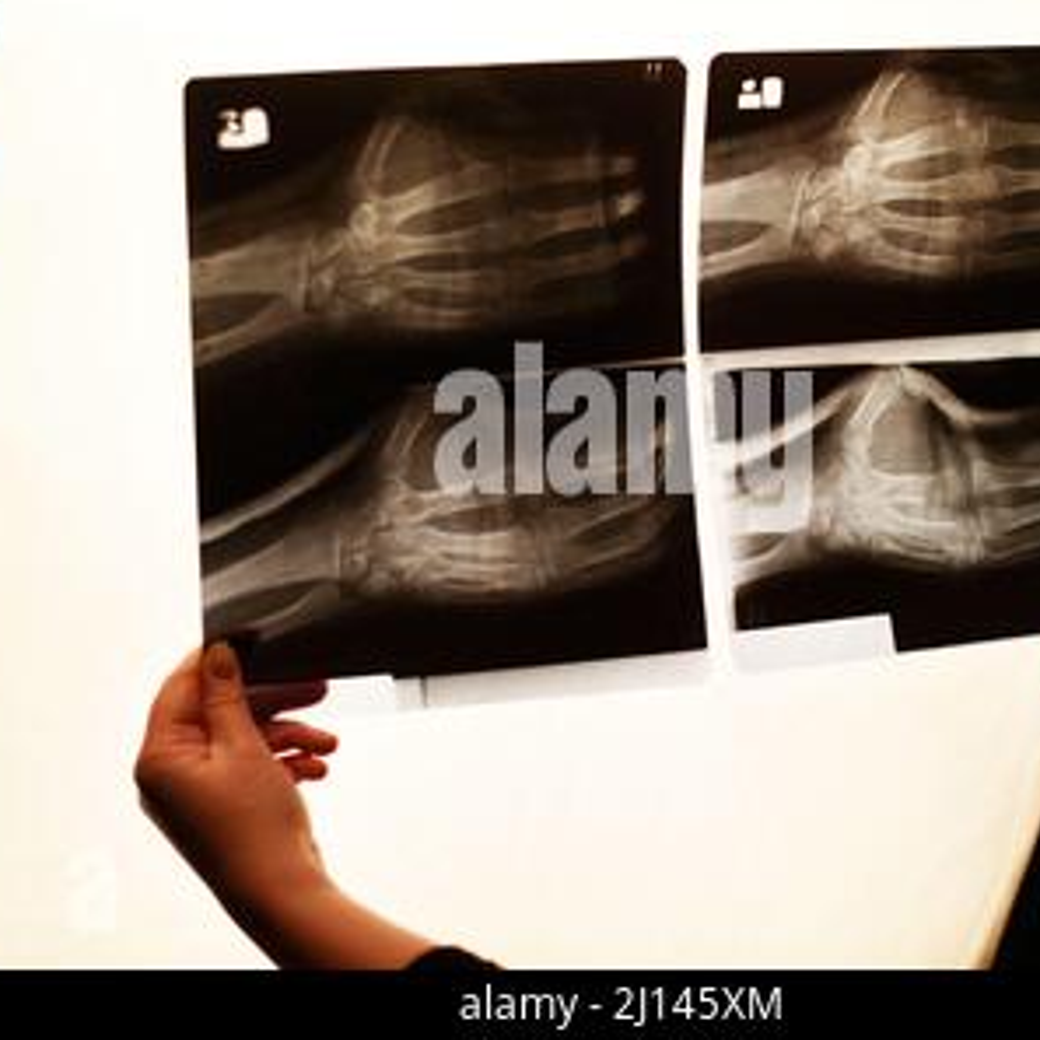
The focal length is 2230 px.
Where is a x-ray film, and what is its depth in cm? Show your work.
Location: (404, 313)
Edge pixels: (432, 75), (439, 670)
Span in the image = √((439 − 432)² + (670 − 75)²) = 595 px
Real span ≈ 29.5 cm
Depth = focal length × real span ÷ span in the image = 2230 × 29.5 ÷ 595 = 110.6 cm
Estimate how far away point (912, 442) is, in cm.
117.1
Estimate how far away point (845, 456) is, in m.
1.166
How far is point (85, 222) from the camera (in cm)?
109.4
